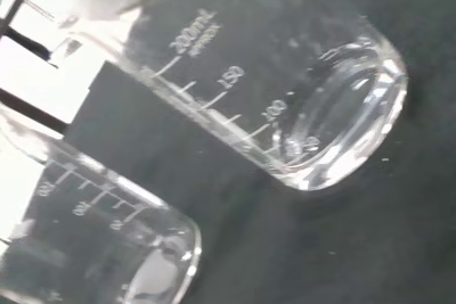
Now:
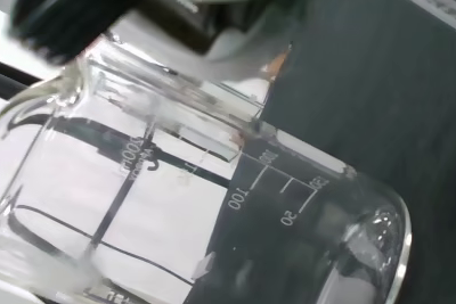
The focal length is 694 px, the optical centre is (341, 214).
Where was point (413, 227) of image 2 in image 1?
[202, 244]
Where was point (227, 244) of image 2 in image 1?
[75, 245]
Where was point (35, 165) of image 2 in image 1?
out of view
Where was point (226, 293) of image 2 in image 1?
[70, 277]
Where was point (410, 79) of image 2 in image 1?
hidden
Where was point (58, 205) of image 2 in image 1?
out of view
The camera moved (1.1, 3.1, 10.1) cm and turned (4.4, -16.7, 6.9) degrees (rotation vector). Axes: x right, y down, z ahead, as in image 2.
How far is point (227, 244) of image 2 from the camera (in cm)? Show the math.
Match in image 1: (75, 245)
Lens distortion: small
Corrected for the turn = (75, 245) rotated by (-4.4, 16.7, -6.9) degrees = (296, 314)
Shift in y = 314 - 244 = 70 px
Pixels from centre = 314 - 214 = 100 px
Depth = (focal length * move down - pixels from centre * move ahead) / shift = (694 * 3.1 - 100 * 10.1) / 70 = (2151.4 - 1010) / 70 = 1141.4 / 70 = 16.3 cm
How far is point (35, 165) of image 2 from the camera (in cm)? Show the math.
Match in image 1: out of view, so can't triangulate
Depth by eye ≈ 14.9 cm
